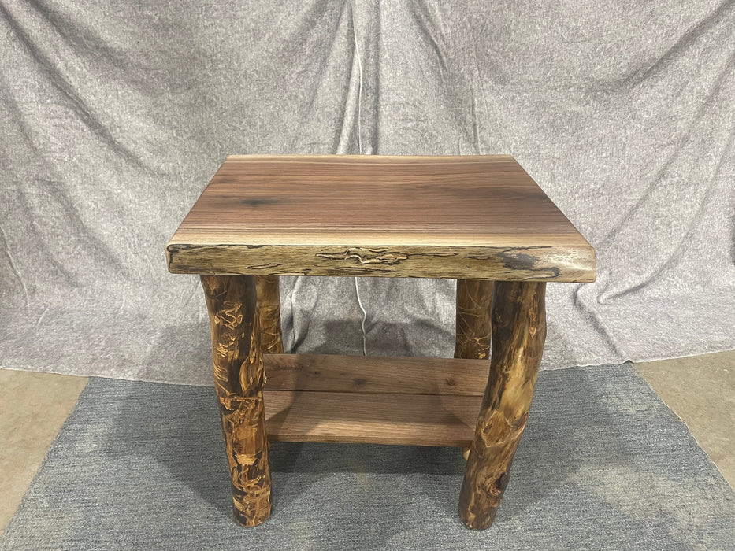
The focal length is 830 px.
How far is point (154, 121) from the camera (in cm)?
168.1
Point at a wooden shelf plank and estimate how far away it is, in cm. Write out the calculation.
Pixel: (376, 375)
Edges: (266, 370), (487, 378)
Span in the image = √((487 - 266)² + (378 - 370)²) = 221 px
True span ≈ 37.6 cm
Depth = focal length · true span / span in the image = 830 · 37.6 / 221 = 141.2 cm
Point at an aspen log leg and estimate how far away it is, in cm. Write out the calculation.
Pixel: (239, 391)
Edges: (228, 275), (254, 523)
Span in the image = √((254 - 228)² + (523 - 275)²) = 249 px
True span ≈ 34.5 cm
Depth = focal length · true span / span in the image = 830 · 34.5 / 249 = 115.0 cm
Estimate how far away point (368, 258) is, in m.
1.02
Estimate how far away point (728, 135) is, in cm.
178.7
